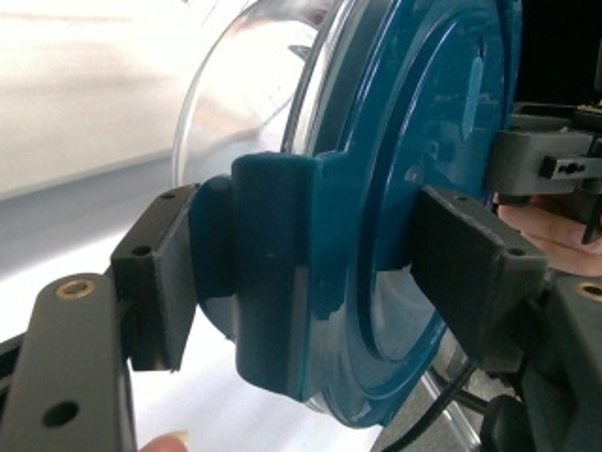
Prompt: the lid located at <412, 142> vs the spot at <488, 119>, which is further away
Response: The spot at <488, 119>.

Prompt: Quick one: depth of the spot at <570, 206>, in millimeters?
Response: About 223 mm.

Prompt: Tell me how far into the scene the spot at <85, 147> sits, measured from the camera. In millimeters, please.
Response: About 270 mm.

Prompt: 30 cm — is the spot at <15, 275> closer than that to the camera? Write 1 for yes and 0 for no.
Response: 1

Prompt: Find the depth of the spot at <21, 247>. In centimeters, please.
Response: About 23.2 cm.

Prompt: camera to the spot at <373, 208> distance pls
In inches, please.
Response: About 4.0 in.

